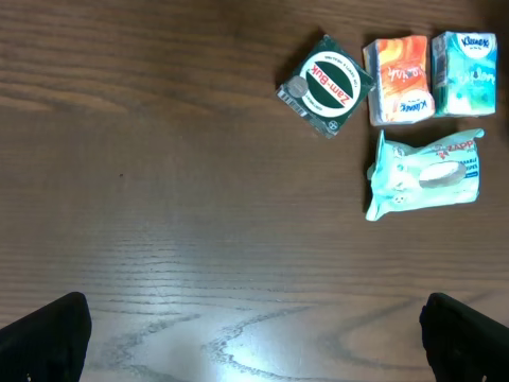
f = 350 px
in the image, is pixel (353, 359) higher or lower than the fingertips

Pixel (353, 359) is lower in the image.

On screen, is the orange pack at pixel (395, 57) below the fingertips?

No.

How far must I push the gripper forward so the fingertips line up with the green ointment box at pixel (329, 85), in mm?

About 234 mm along the axis.

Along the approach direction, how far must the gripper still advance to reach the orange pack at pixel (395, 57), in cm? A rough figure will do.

25 cm ahead.

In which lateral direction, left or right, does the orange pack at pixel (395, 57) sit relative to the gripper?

My answer: right.

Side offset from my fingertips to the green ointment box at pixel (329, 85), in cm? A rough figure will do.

Roughly 7 cm to the right for the green ointment box at pixel (329, 85).

